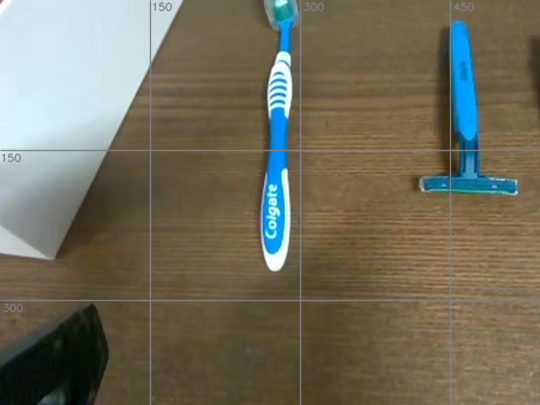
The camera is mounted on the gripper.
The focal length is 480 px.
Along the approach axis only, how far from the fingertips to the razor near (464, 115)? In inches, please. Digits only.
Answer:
5.7
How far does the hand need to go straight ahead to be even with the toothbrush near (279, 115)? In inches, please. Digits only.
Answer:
6.3
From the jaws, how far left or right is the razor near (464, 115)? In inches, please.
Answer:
2.4 to the right
